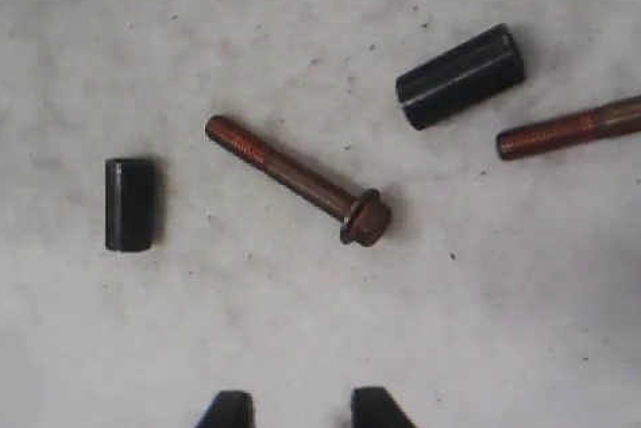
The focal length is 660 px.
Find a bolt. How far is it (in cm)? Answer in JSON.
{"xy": [297, 181], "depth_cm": 22.4}
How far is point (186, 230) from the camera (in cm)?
26.0
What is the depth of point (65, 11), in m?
0.261
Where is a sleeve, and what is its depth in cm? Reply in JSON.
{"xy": [131, 201], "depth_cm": 25.1}
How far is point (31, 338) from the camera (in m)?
0.308
